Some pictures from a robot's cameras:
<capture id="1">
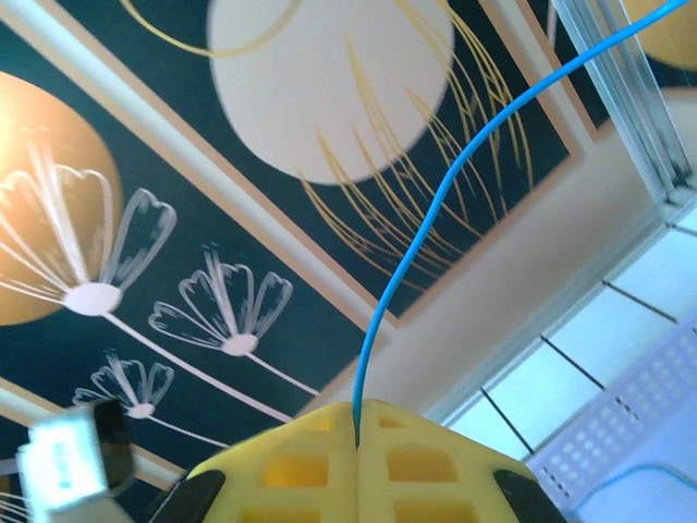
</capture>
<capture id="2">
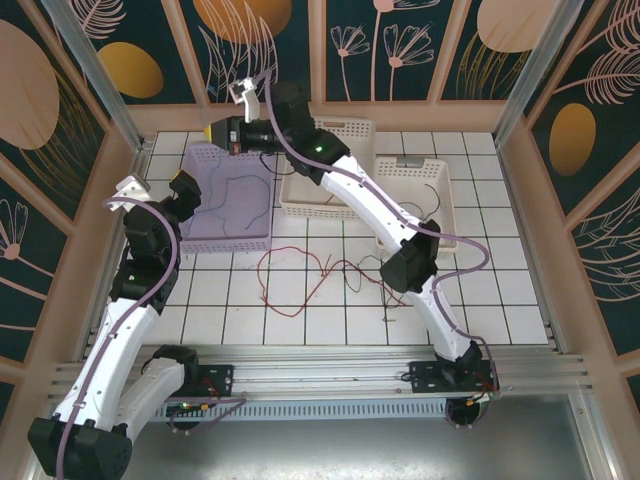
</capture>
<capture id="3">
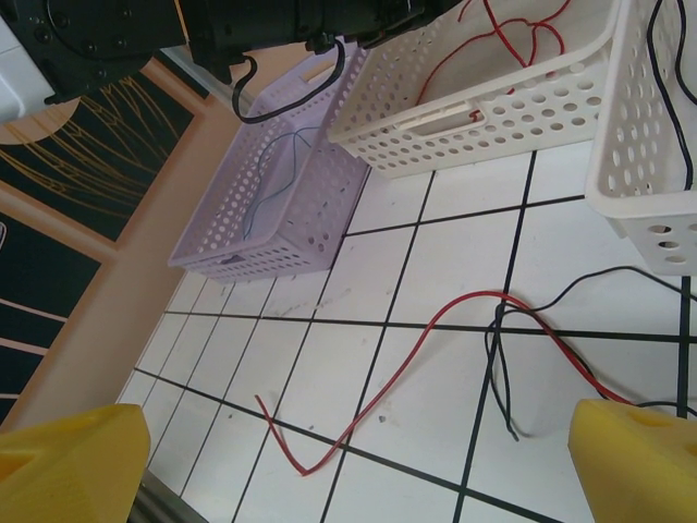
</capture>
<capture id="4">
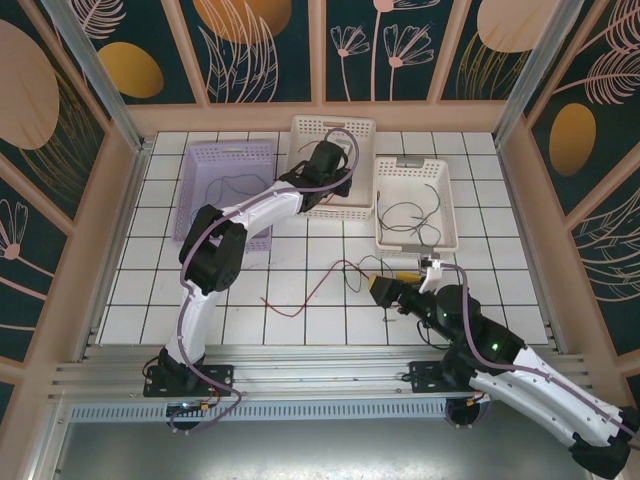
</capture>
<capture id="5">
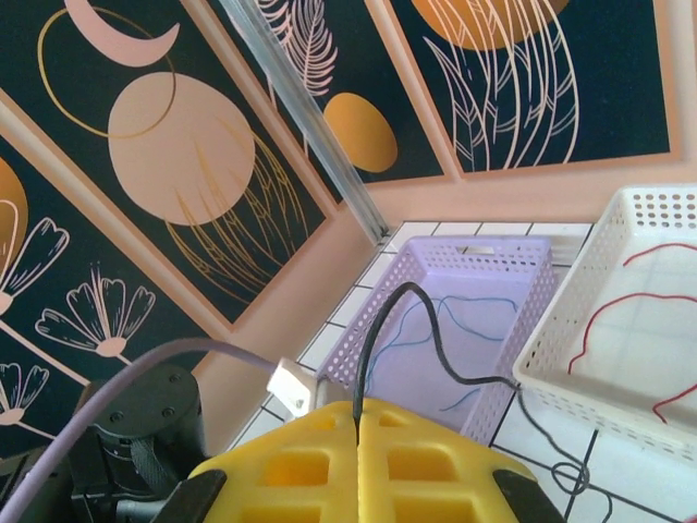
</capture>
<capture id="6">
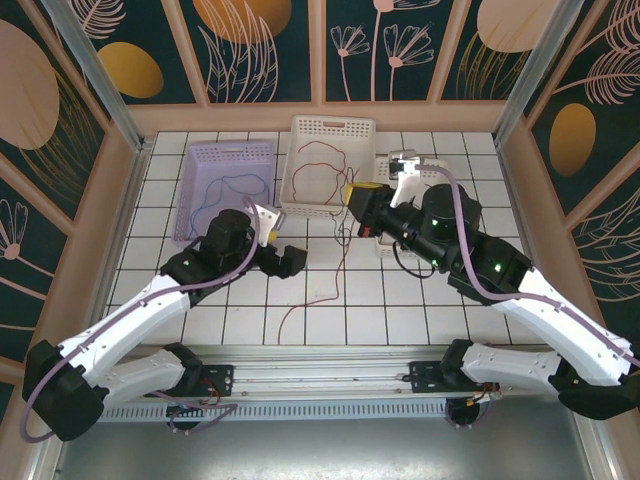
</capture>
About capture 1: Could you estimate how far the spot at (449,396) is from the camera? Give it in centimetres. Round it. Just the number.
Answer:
58
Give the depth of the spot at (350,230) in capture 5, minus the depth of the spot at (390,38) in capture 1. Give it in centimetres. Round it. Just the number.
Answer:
55
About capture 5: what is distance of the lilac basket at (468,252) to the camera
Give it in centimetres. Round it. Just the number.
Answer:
71
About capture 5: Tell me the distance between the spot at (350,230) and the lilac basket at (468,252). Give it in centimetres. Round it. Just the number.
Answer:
35
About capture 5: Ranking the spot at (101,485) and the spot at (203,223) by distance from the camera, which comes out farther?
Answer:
spot at (203,223)
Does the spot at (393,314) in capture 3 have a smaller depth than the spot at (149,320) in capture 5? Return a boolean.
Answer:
true
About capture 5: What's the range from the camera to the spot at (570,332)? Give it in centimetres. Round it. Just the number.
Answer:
55
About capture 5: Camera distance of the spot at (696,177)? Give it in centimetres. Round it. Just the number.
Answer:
56
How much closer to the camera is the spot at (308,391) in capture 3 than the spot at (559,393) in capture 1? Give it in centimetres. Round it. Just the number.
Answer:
9
